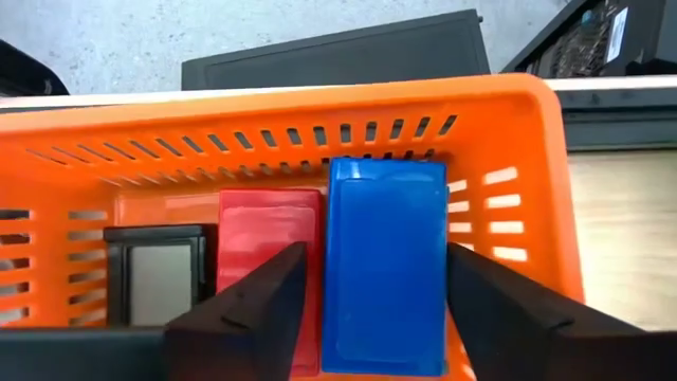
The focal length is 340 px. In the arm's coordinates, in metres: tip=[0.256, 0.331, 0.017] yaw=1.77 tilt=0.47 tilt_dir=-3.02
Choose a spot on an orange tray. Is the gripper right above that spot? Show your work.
Orange tray: at (318, 101)
Going straight down, the gripper lands at: (372, 253)
Offset right in the picture ~ -0.016 m
Offset up in the picture ~ 0.035 m
Picture right, in the arm's axes = (cos(yaw), sin(yaw)) = (cos(1.77), sin(1.77)) = (-0.198, 0.980)
Picture up, in the arm's axes = (-sin(yaw), cos(yaw)) = (-0.980, -0.198)
Move = offset right * picture right + offset up * picture up = -0.016 * (-0.198, 0.980) + 0.035 * (-0.980, -0.198) = (-0.031, -0.023) m
New position = tip + move = (0.256, 0.331) + (-0.031, -0.023) = (0.225, 0.308) m
Length of the move = sqrt((-0.031)**2 + (-0.023)**2) = 0.039 m
Lined up (within 0.02 m)? 0.039 >= 0.02, so no
